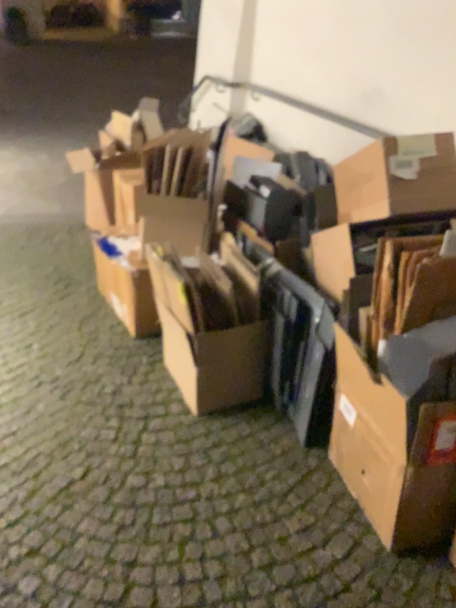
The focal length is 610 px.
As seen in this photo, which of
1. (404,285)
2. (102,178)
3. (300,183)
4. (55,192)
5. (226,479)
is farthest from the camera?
(55,192)

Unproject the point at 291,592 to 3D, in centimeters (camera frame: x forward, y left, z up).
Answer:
(153, -16, -73)

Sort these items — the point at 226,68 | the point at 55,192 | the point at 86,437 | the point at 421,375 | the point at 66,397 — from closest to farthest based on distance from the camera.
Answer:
the point at 421,375, the point at 86,437, the point at 66,397, the point at 226,68, the point at 55,192

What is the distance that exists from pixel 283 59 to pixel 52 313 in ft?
5.94

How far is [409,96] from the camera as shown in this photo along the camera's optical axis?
2.31 meters

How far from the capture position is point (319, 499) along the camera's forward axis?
6.02ft

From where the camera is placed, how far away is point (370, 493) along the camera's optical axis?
67.5 inches

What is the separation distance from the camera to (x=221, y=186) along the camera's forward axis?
107 inches

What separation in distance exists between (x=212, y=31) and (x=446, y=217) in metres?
2.55

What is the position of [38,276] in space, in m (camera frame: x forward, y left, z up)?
(3.23, 1.01, 0.14)

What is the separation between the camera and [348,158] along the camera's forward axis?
2.06 m

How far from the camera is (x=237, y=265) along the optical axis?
2.19 meters

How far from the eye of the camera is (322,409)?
218 centimetres

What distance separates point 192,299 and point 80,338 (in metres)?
0.85

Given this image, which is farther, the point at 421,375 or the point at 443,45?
the point at 443,45

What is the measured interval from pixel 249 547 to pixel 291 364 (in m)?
0.64

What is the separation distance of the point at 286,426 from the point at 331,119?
154cm

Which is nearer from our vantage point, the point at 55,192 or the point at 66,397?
the point at 66,397

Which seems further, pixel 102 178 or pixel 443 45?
pixel 102 178

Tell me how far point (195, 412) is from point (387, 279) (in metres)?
0.92

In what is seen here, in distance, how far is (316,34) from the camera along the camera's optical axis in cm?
293

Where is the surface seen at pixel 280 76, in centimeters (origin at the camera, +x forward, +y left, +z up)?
(332, -29, 124)

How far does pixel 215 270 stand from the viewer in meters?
2.10
